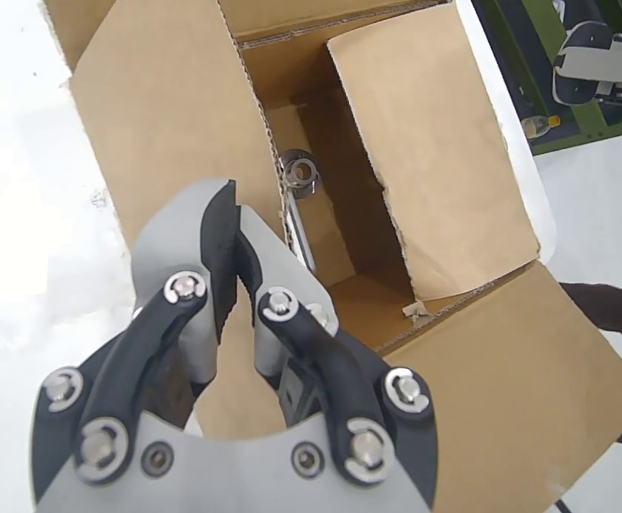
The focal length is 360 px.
Query: In this photo, does point (89, 99) lie less than 10 cm from the point the shot was taken from? Answer in JSON.
Result: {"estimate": false}
Query: I wonder if point (461, 384) is further away from the camera than point (321, 81). Answer in JSON.
Result: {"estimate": false}
Query: Estimate the extra distance from the camera to point (4, 477) compared with point (168, 272). Report lengths in centimetres. A rough figure will do. Answer in JSON.
Result: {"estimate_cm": 20}
Query: What's the spatial distance between point (490, 155) and point (321, 81) (centimetres)? A rough figure will do. Answer in JSON.
Result: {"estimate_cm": 17}
